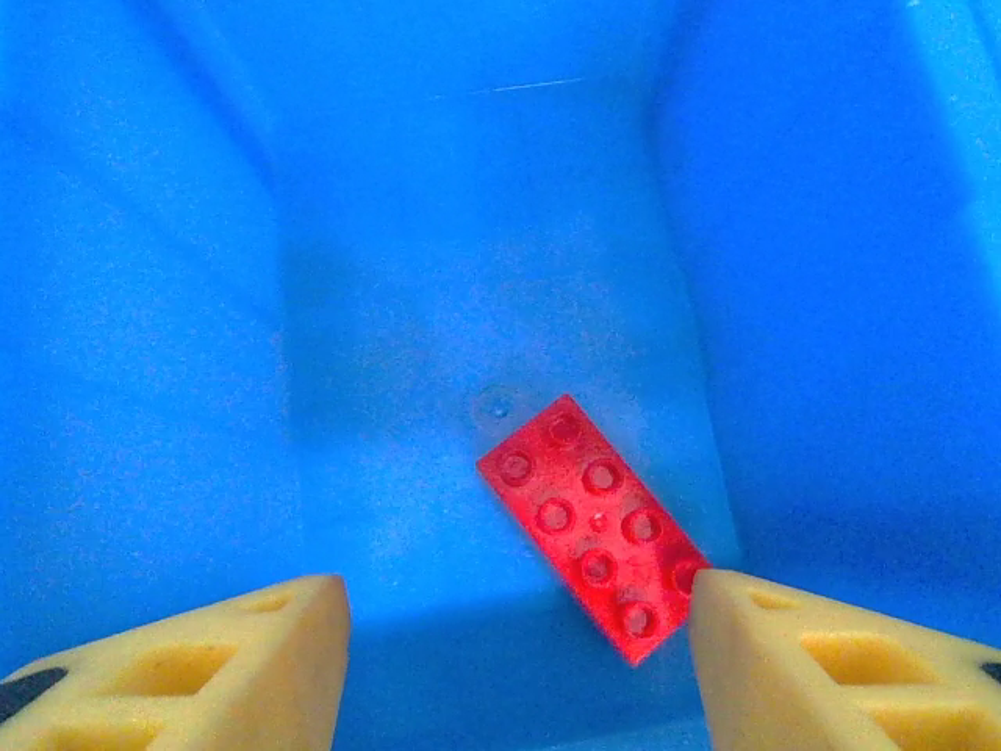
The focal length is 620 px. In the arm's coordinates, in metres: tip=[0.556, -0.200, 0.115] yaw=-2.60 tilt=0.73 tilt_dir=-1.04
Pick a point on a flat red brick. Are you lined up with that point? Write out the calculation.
Flat red brick: at (595, 524)
Going straight down, the gripper lands at: (513, 583)
Error right in the picture: about 0.021 m
Error up in the picture: about 0.015 m
Picture right, in the arm's axes = (cos(yaw), sin(yaw)) = (cos(-2.60), sin(-2.60)) = (-0.857, -0.516)
Picture up, in the arm's axes = (-sin(yaw), cos(yaw)) = (0.516, -0.857)
Move = error right * picture right + error up * picture up = 0.021 * (-0.857, -0.516) + 0.015 * (0.516, -0.857) = (-0.010, -0.024) m
New position = tip + move = (0.556, -0.200) + (-0.010, -0.024) = (0.546, -0.224) m
Distance to move = sqrt((-0.010)^2 + (-0.024)^2) = 0.026 m
Lined up (within 0.02 m)? 0.026 >= 0.02, so no
